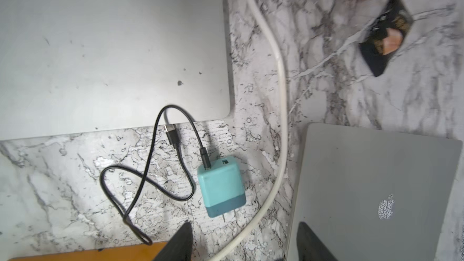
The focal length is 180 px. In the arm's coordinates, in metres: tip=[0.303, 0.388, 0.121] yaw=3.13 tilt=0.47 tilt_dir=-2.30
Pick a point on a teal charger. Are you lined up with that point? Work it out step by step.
Teal charger: at (223, 193)
Where the gripper would land: (221, 180)
Error right in the image ≈ 0.002 m
Error up in the image ≈ -0.012 m
Image right, in the arm's axes = (cos(yaw), sin(yaw)) = (cos(3.13), sin(3.13)) = (-1.000, 0.012)
Image up, in the arm's axes = (-sin(yaw), cos(yaw)) = (-0.012, -1.000)
Move = error right × image right + error up × image up = 0.002 × (-1.000, 0.012) + (-0.012) × (-0.012, -1.000) = (-0.002, 0.012) m
Target = tip + move = (0.303, 0.388) + (-0.002, 0.012) = (0.301, 0.400) m
Length of the move = √((-0.002)² + 0.012²) = 0.012 m
Lined up (within 0.02 m)? 0.012 < 0.02, so yes
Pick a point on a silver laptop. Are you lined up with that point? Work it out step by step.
Silver laptop: at (111, 50)
Where the gripper would land: (221, 180)
Error right in the image ≈ -0.086 m
Error up in the image ≈ 0.107 m
Image right, in the arm's axes = (cos(yaw), sin(yaw)) = (cos(3.13), sin(3.13)) = (-1.000, 0.012)
Image up, in the arm's axes = (-sin(yaw), cos(yaw)) = (-0.012, -1.000)
Move = error right × image right + error up × image up = -0.086 × (-1.000, 0.012) + 0.107 × (-0.012, -1.000) = (0.085, -0.108) m
Target = tip + move = (0.303, 0.388) + (0.085, -0.108) = (0.388, 0.280) m
Length of the move = √(0.085² + (-0.108)²) = 0.137 m
Lined up (within 0.02 m)? 0.137 ≥ 0.02, so no
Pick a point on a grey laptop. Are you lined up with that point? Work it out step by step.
Grey laptop: at (370, 200)
Where the gripper would land: (221, 180)
Error right in the image ≈ 0.221 m
Error up in the image ≈ -0.056 m
Image right, in the arm's axes = (cos(yaw), sin(yaw)) = (cos(3.13), sin(3.13)) = (-1.000, 0.012)
Image up, in the arm's axes = (-sin(yaw), cos(yaw)) = (-0.012, -1.000)
Move = error right × image right + error up × image up = 0.221 × (-1.000, 0.012) + (-0.056) × (-0.012, -1.000) = (-0.220, 0.059) m
Target = tip + move = (0.303, 0.388) + (-0.220, 0.059) = (0.083, 0.447) m
Length of the move = √((-0.220)² + 0.059²) = 0.228 m
Lined up (within 0.02 m)? 0.228 ≥ 0.02, so no
